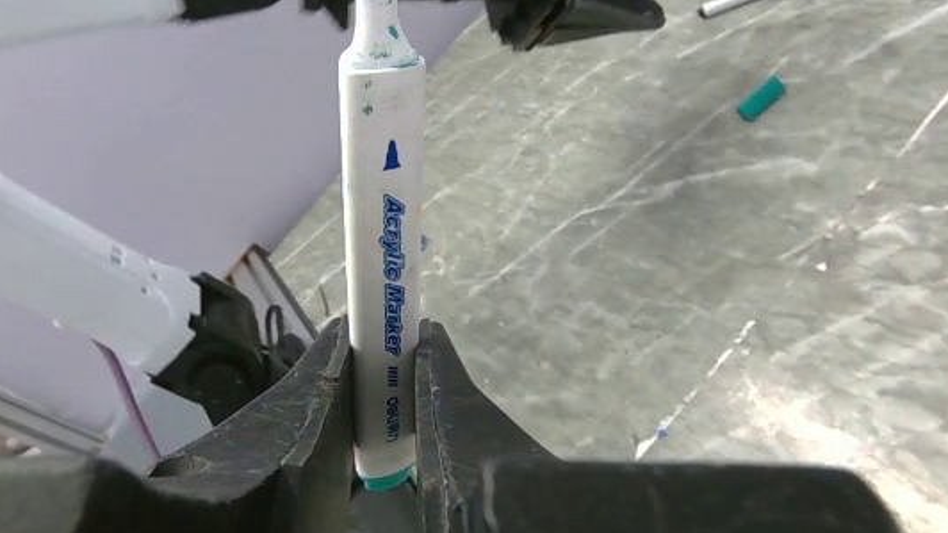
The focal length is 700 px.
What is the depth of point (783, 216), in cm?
40.7
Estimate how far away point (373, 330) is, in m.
0.122
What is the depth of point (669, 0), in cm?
58.6
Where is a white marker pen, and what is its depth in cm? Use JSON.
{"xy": [380, 66], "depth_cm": 9.8}
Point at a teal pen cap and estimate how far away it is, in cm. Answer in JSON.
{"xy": [772, 90], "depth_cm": 45.7}
